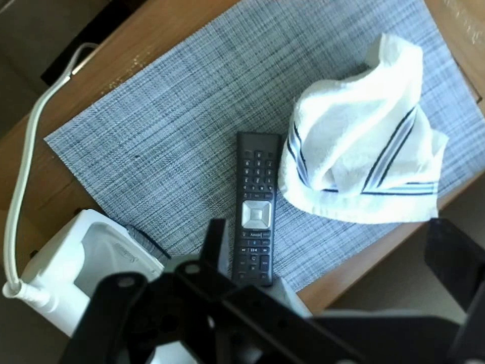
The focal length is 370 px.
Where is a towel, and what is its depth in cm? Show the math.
Pixel: (368, 151)
Edge pixels: (353, 222), (381, 34)
Apparent size = √((381 - 353)² + (222 - 34)²) = 190 px
True size ≈ 21.3 cm
Distance = focal length × true size / apparent size = 370 × 21.3 / 190 = 41.5 cm
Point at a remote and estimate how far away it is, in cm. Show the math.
Pixel: (255, 208)
Edge pixels: (236, 208), (275, 209)
Apparent size = √((275 - 236)² + (209 - 208)²) = 39 px
True size ≈ 4.5 cm
Distance = focal length × true size / apparent size = 370 × 4.5 / 39 = 42.7 cm
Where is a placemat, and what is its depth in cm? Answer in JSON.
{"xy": [176, 126], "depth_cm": 43.2}
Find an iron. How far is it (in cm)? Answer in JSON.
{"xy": [67, 275], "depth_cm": 35.3}
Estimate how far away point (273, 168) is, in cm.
42.3
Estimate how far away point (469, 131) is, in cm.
46.1
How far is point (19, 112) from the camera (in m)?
1.03
